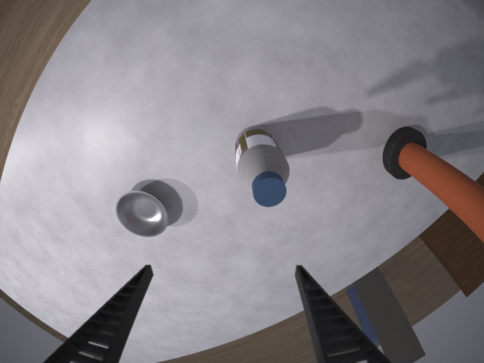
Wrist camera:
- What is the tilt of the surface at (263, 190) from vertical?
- approximately 90°
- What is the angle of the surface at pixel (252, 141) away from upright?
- approximately 0°
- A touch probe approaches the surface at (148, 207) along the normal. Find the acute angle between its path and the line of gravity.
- approximately 0°
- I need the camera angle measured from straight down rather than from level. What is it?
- approximately 28°
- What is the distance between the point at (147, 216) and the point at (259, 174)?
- approximately 23.4 cm
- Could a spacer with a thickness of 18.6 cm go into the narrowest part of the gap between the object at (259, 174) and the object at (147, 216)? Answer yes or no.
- no
